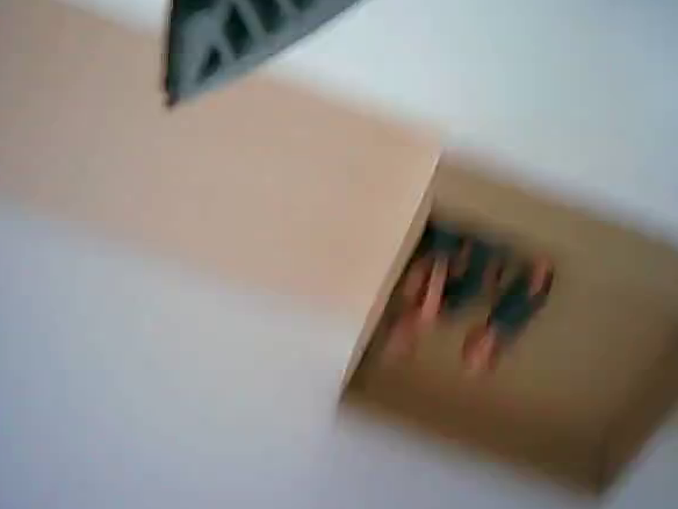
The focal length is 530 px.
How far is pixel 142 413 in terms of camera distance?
435 mm

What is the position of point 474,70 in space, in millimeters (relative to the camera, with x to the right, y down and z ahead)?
(112, -153, 443)

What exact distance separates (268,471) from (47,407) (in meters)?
0.186

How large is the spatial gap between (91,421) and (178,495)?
0.095 metres

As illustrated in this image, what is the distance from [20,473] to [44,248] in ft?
0.732

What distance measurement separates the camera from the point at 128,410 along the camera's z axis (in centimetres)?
43.4

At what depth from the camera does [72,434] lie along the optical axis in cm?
40.9

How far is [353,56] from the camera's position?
443mm

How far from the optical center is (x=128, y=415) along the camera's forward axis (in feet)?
1.413

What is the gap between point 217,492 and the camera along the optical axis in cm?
40.2

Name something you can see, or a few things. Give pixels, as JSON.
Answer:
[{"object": "box", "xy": [514, 445]}]

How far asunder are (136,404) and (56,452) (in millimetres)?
67

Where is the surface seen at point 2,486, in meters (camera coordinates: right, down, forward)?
(-0.238, 0.164, 0.367)

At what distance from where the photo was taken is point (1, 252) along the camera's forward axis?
50.6 cm

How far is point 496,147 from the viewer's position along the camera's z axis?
0.462m
